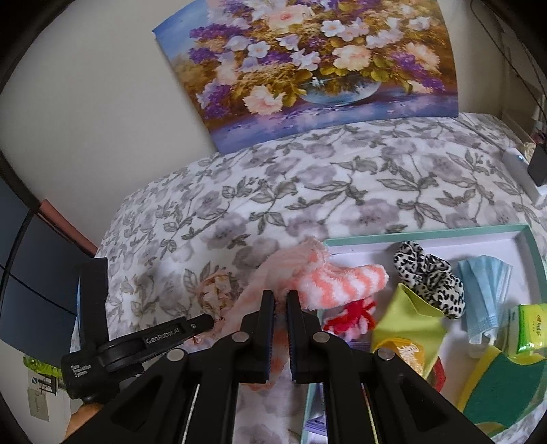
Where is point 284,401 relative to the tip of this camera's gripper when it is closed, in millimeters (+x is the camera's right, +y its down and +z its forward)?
(6, 128, 39)

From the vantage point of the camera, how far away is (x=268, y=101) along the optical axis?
365 millimetres

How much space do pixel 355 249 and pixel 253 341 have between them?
0.179 meters

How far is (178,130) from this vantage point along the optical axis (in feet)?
1.572

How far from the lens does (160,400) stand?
0.041 meters

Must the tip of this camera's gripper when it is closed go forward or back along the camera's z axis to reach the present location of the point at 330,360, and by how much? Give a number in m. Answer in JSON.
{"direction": "back", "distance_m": 0.066}

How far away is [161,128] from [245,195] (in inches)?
15.06

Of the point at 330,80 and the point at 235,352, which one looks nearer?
the point at 235,352

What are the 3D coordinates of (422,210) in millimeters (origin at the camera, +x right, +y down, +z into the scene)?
(187, -40, 223)

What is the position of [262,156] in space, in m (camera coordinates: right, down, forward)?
(-0.030, -0.173, 0.407)

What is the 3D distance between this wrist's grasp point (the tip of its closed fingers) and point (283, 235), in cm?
15.7

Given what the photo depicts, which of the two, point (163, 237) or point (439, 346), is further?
point (163, 237)

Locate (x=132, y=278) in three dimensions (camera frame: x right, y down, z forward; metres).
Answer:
(-0.292, 0.076, 0.348)

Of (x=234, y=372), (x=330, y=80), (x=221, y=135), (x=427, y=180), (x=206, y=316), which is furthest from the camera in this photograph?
(x=221, y=135)

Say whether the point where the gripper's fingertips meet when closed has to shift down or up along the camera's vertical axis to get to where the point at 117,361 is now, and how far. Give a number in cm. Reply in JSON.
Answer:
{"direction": "down", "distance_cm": 4.3}

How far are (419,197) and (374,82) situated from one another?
258 mm

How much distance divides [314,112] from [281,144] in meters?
0.098

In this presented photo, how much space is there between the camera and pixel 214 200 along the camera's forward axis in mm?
385

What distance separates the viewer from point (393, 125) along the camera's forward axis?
327mm

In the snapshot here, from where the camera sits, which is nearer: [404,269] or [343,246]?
[404,269]

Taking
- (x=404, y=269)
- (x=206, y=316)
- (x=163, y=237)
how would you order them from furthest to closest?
(x=163, y=237) > (x=206, y=316) > (x=404, y=269)

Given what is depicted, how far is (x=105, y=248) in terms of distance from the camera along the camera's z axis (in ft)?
1.661

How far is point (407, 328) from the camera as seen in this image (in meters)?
0.148

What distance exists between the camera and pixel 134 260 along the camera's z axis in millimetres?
395

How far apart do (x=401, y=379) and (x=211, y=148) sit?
0.614 metres

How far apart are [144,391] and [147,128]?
2.155 feet

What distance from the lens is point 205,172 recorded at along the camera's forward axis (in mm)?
463
